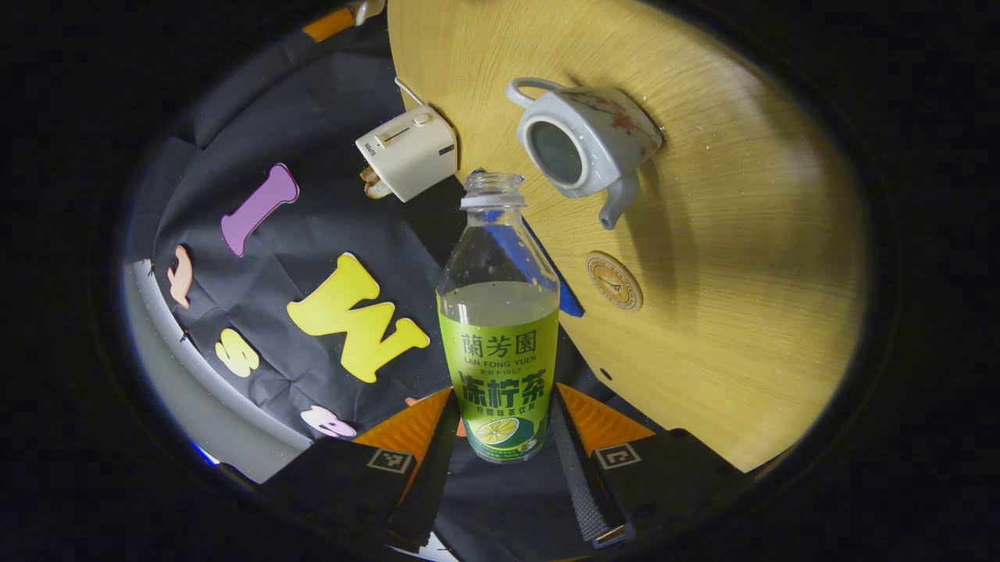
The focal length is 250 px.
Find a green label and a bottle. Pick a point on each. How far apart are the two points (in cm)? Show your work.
Green label: at (501, 356), depth ≈ 9.4 cm
Bottle: at (498, 287), depth ≈ 9.4 cm
Difference in the image plane ≈ 3.1 cm
Depth difference = 9.4 − 9.4 = 0.0 cm
Distance = √(difference in the image plane² + depth difference²) = √(3.1² + 0.0²) = 3.1 cm
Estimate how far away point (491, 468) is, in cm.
79.0
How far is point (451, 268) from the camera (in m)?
0.10
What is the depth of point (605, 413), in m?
0.10
